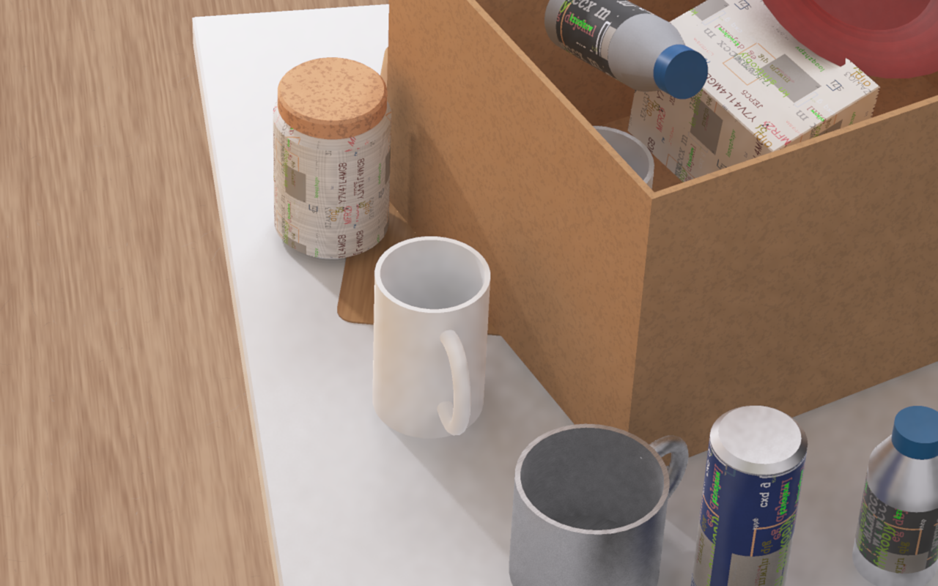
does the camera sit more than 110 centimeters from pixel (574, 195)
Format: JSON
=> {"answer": true}
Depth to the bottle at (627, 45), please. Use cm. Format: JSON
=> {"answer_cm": 172}
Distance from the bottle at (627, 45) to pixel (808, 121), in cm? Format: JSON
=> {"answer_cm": 12}
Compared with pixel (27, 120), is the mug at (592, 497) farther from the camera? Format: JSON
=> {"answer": false}
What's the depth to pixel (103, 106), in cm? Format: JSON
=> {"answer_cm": 347}
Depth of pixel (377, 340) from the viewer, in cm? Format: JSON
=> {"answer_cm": 173}
